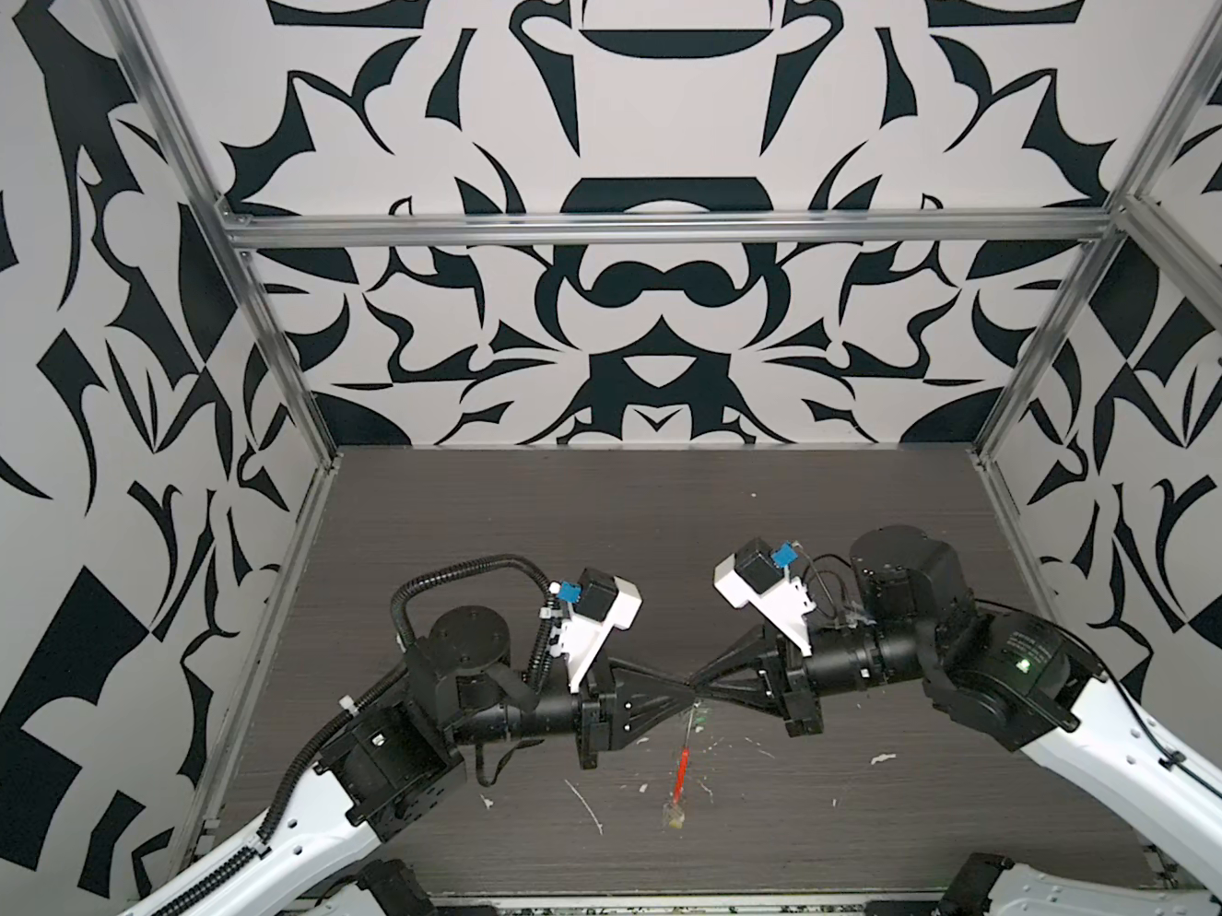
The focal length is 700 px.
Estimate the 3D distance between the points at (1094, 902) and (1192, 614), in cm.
43.9
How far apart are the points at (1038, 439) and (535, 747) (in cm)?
97.6
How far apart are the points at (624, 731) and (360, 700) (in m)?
0.209
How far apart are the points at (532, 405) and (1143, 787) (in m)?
0.985
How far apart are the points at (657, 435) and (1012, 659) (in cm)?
85.9
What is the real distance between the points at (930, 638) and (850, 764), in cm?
45.9
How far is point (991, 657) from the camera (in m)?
0.470
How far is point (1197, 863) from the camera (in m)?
0.429
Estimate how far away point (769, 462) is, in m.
1.258
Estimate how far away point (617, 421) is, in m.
1.238
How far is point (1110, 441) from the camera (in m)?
0.969
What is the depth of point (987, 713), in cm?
45.7
